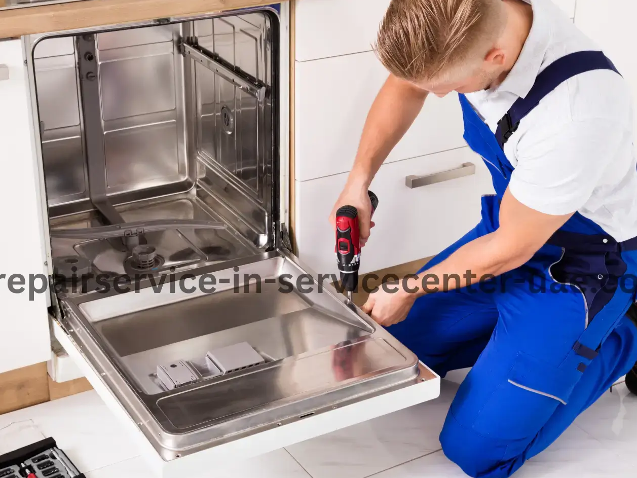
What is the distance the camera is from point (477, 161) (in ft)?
7.09

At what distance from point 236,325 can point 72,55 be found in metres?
0.76

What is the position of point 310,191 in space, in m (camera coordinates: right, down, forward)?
(-0.02, -0.10, 1.97)

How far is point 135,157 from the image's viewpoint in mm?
2327

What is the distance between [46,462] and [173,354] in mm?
321

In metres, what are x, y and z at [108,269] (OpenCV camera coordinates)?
(-0.44, 0.06, 2.05)

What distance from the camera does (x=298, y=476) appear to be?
5.88 ft

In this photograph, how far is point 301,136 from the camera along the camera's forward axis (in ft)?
6.25

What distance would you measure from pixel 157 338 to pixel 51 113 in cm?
68

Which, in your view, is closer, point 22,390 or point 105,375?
point 105,375

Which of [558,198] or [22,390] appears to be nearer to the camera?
[558,198]

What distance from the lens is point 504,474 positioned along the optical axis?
1.79 metres

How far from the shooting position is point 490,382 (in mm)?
1788

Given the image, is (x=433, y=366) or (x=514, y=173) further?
(x=433, y=366)

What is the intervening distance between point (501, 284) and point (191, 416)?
70 cm

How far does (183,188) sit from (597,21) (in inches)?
41.3

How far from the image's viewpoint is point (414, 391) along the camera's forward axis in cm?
157

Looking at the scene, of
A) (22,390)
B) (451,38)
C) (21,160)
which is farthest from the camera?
(22,390)

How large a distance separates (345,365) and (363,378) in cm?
6

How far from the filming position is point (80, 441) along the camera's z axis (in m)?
1.87

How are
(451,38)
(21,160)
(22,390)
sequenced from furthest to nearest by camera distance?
(22,390)
(21,160)
(451,38)

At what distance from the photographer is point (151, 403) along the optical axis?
150cm

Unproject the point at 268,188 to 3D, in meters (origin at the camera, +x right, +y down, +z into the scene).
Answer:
(-0.10, -0.11, 2.02)
